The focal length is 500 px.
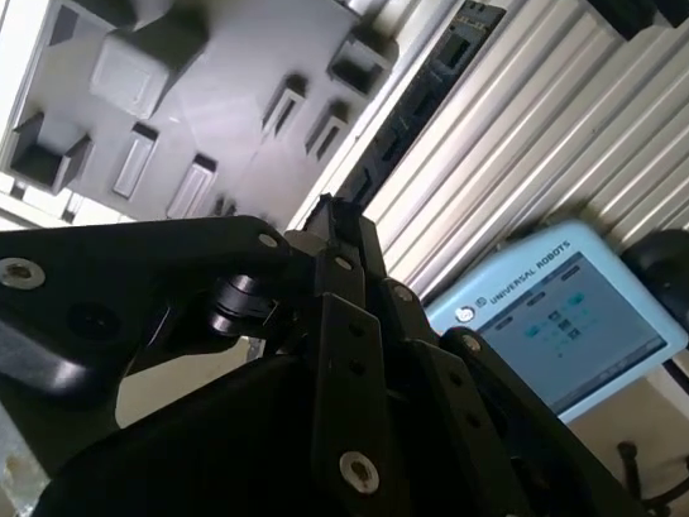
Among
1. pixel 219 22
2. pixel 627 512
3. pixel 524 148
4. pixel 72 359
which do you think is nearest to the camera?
pixel 72 359

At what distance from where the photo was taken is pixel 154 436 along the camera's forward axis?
2.48 inches

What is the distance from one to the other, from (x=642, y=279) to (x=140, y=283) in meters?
0.49

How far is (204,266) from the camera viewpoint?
0.306 feet

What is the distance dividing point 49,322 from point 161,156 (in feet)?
1.08

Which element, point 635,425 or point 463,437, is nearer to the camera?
point 463,437

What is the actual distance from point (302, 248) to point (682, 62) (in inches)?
15.20

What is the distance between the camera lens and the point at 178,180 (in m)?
0.38

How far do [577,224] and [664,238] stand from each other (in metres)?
0.11

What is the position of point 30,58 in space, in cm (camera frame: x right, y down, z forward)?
(-21.4, -13.6, 32.9)

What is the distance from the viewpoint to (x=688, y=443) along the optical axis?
1.98 meters

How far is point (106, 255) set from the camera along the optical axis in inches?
3.19

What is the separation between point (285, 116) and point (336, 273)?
0.861 feet

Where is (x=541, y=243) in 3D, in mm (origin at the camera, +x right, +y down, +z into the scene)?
(160, -12, 411)

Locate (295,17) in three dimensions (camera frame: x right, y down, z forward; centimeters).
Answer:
(-3.3, -16.0, 32.8)

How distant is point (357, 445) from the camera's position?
0.222 ft

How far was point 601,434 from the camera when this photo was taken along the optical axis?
74.75 inches

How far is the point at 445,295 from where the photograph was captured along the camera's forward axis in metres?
0.44

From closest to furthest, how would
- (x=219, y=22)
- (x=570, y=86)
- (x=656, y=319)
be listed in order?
1. (x=219, y=22)
2. (x=570, y=86)
3. (x=656, y=319)

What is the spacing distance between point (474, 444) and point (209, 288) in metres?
0.06

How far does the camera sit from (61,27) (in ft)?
0.97

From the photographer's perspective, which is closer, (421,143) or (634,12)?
(634,12)

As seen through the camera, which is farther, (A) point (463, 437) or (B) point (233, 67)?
(B) point (233, 67)
